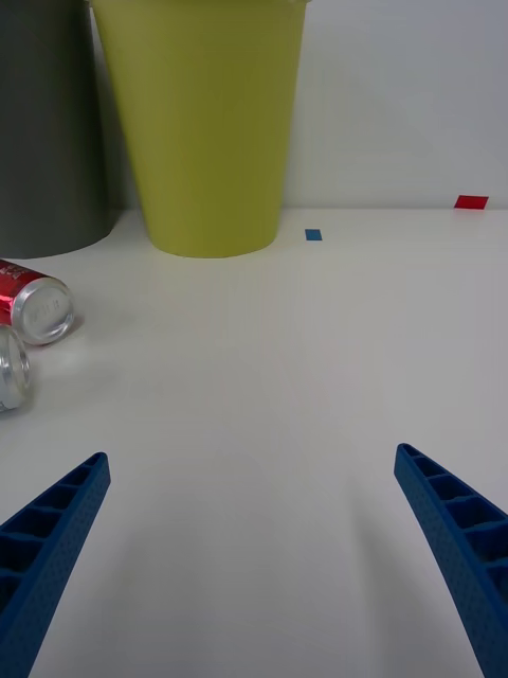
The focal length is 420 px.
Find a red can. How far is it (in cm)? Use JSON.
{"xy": [37, 309], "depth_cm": 30.0}
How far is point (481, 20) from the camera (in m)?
0.472
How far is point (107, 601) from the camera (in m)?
0.172
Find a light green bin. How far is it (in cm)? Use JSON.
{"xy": [205, 113], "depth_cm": 36.2}
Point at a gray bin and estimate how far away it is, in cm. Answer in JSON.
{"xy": [52, 159], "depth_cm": 40.5}
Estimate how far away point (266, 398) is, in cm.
27.4
